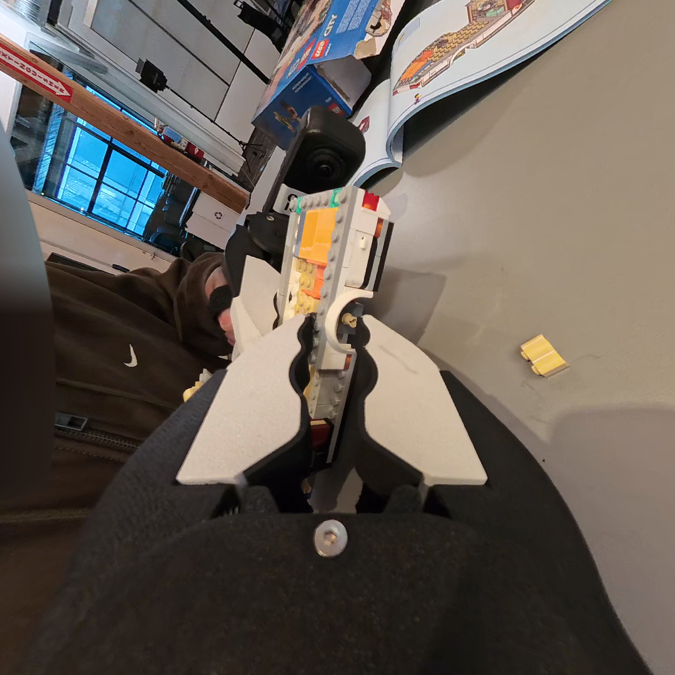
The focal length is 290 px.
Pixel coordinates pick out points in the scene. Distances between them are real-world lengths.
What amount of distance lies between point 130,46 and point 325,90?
5.954m

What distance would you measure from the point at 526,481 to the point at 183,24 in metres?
6.459

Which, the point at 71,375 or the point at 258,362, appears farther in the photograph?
the point at 71,375

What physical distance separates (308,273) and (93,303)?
11.27 inches

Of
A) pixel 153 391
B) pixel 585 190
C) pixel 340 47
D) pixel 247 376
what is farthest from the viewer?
pixel 340 47

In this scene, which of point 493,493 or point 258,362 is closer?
point 493,493

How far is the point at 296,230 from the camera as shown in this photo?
16.2 cm

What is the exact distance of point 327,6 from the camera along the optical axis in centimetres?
34.6

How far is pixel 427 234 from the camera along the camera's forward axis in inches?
8.38

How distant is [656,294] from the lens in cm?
11.1

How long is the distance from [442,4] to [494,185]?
0.203 metres

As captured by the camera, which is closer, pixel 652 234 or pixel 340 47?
pixel 652 234

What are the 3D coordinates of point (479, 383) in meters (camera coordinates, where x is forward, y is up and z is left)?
(0.150, -0.024, -0.073)

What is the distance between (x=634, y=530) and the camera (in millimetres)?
96

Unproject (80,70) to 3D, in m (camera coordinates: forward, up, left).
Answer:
(3.521, 3.242, 3.133)

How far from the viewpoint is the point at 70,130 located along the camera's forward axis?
12.545 feet

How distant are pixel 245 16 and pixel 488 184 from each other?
4.540 metres

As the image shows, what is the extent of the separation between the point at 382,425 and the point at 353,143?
18.2 cm

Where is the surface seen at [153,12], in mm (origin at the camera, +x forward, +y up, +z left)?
(3977, 4461, 2535)

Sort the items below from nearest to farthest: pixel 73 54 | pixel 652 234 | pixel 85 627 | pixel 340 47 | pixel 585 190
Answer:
1. pixel 85 627
2. pixel 652 234
3. pixel 585 190
4. pixel 340 47
5. pixel 73 54

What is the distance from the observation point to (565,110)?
6.41 inches

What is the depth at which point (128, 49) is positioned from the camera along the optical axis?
401.6 centimetres

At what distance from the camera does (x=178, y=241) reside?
420.5 centimetres
